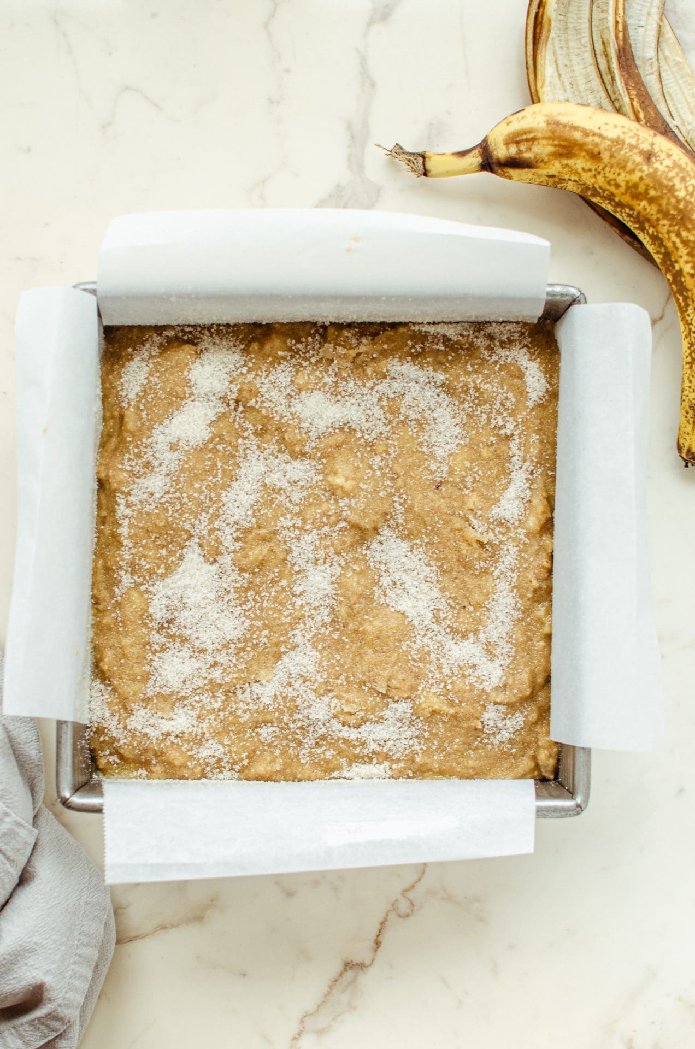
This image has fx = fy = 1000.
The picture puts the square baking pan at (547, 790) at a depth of 40 centimetres.
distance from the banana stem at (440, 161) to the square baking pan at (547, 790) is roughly 27 centimetres
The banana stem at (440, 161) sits 44 centimetres from the camera.
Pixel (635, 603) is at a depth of 38 centimetres.
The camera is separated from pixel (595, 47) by 44 centimetres.
